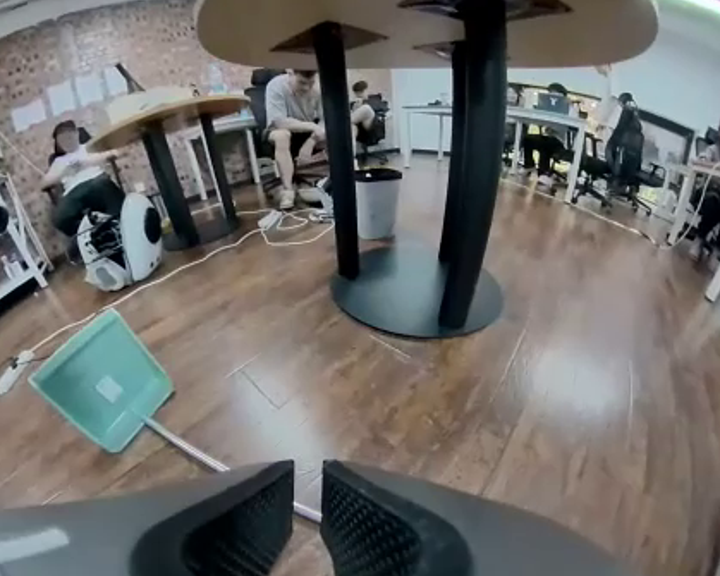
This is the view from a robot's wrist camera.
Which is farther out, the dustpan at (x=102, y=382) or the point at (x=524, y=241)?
point at (x=524, y=241)
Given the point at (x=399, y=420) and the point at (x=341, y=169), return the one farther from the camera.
point at (x=341, y=169)
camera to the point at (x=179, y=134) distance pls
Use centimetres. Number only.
213.9
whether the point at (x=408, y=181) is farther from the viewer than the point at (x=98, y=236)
Yes
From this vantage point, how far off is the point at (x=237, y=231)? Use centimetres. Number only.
143.4
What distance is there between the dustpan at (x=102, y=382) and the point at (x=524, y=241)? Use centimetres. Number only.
163.0
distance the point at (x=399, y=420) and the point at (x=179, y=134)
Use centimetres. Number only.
312.8
